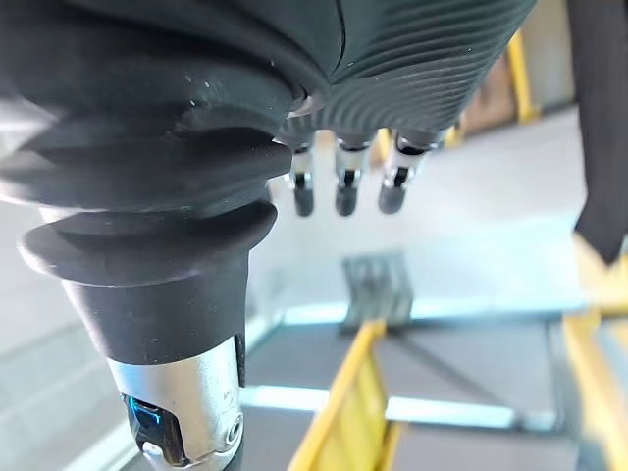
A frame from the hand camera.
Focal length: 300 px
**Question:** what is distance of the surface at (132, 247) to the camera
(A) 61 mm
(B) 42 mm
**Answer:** A

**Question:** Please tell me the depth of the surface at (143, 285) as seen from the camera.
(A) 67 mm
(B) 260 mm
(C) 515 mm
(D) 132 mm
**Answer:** A

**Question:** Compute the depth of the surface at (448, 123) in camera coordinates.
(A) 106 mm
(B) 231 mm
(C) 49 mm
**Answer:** A

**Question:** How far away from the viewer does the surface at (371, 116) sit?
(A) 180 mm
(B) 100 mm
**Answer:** B

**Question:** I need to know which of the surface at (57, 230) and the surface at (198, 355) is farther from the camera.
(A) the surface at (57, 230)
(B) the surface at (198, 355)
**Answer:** B

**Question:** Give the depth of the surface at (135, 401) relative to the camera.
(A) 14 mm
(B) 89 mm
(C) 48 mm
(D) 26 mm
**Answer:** B

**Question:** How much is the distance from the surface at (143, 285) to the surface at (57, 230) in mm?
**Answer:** 20 mm

